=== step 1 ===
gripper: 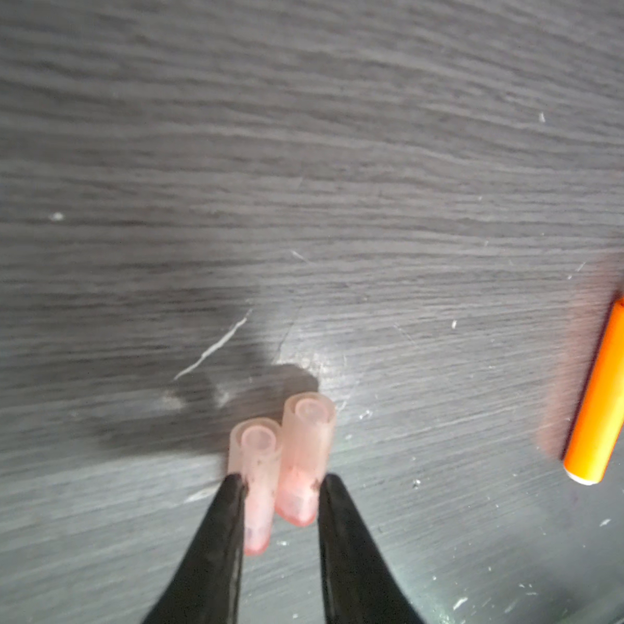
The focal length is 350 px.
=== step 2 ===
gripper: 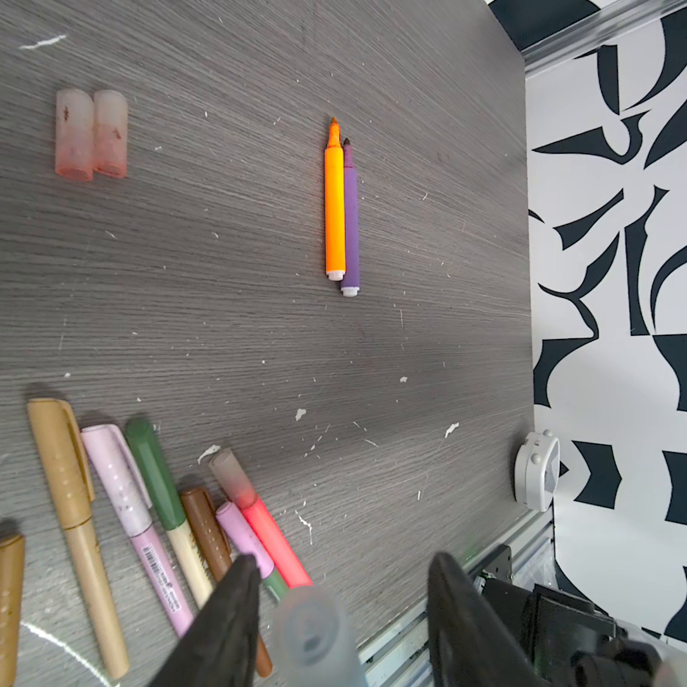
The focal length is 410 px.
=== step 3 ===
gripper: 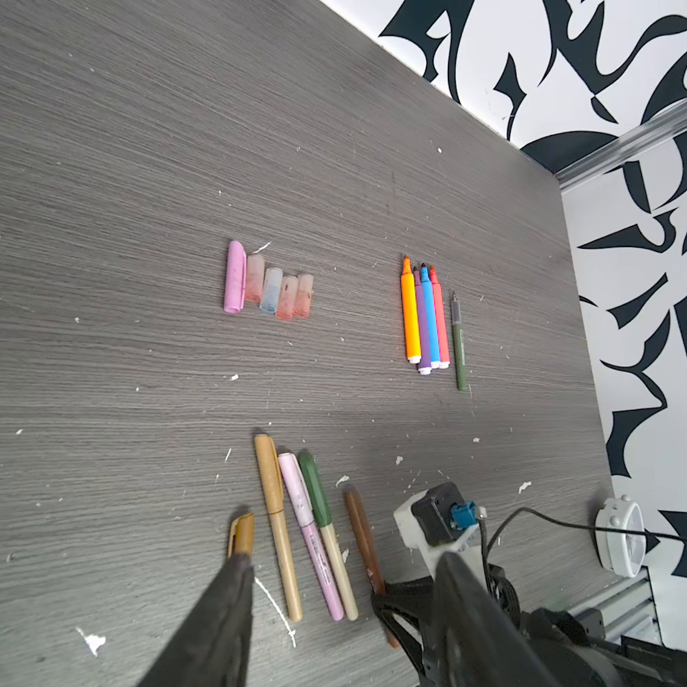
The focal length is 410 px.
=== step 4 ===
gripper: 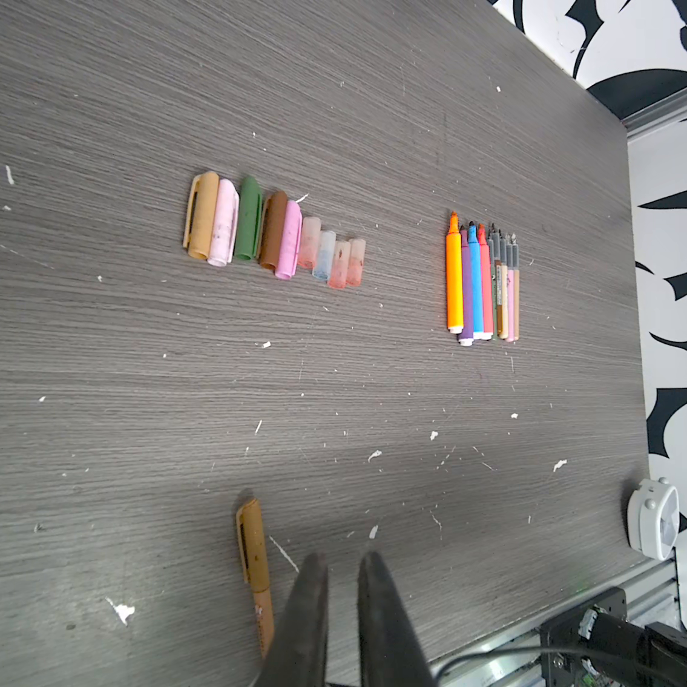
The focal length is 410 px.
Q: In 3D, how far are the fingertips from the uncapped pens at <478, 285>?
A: Approximately 39.4 centimetres.
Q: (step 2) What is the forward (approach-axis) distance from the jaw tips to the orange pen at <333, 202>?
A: Approximately 27.6 centimetres.
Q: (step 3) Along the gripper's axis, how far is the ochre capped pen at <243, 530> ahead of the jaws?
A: Approximately 15.3 centimetres.
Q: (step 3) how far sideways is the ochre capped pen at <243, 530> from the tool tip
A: 7.0 centimetres left.
